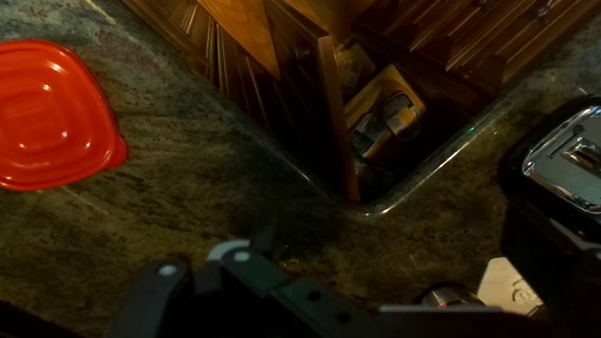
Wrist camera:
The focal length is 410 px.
Say how much deeper the spot at (4, 294) sits than the spot at (161, 322).
About 46.1 cm
Looking at this photo, is the red lid at (34, 115) or the spot at (256, 192) farther from where the picture was taken?
The spot at (256, 192)
dist the spot at (161, 322) to the red lid at (34, 115)?
About 45.6 cm
dist the spot at (4, 294) to the spot at (0, 204)?
About 13.8 cm
What depth would a depth sensor at the camera report for the spot at (0, 204)?
About 49.7 cm
does the spot at (355, 65) sit further than 90 cm away from the lens
Yes
Could you estimate how far the spot at (17, 262) is from the camera?
About 53.5 cm
